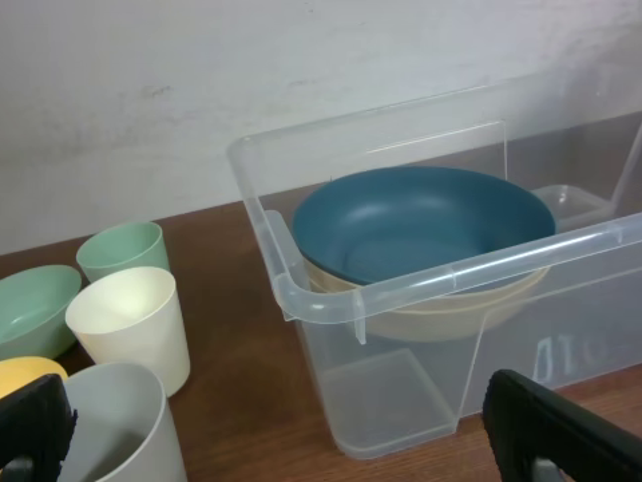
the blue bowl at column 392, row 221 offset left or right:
right: 4.3in
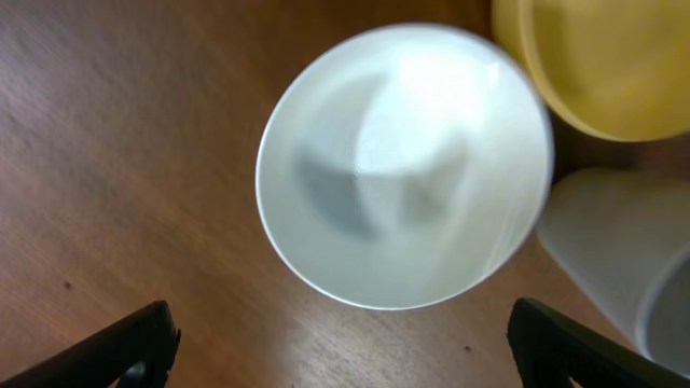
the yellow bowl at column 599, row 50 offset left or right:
right: 5.0in
